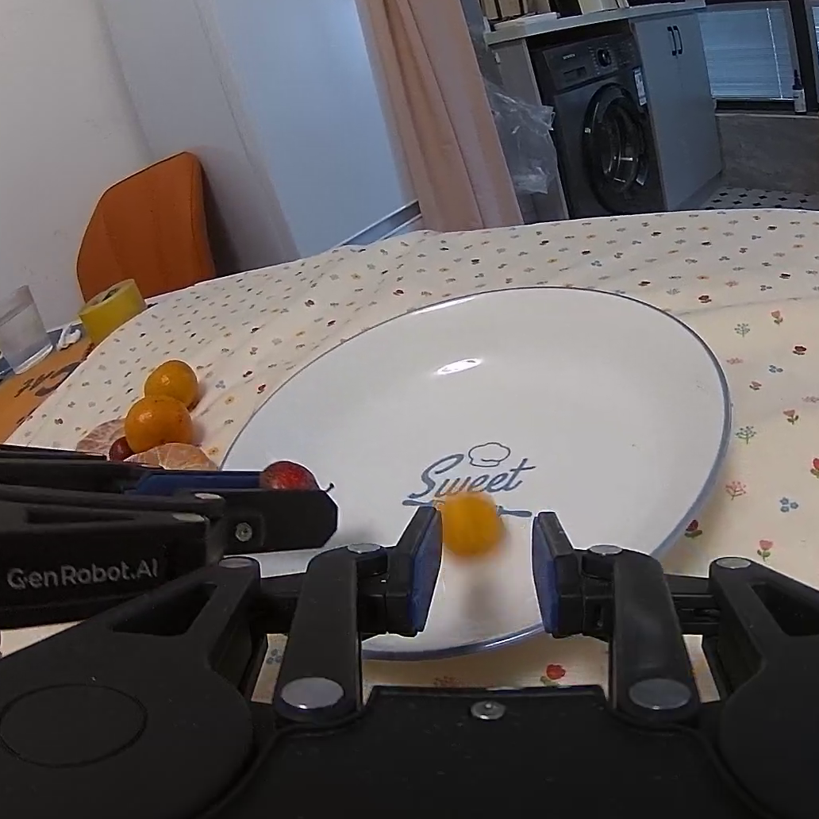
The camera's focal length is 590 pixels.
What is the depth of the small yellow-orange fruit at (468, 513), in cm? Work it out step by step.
True span ~ 2.4 cm
Endpoints: (463, 488), (479, 556)
Apparent span = sqrt((479 - 463)**2 + (556 - 488)**2) = 70 px
Depth = focal length * true span / apparent span = 590 * 2.4 / 70 = 20.2 cm
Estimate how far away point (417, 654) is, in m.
0.134
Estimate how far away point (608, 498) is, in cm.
21.0
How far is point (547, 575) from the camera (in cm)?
10.4
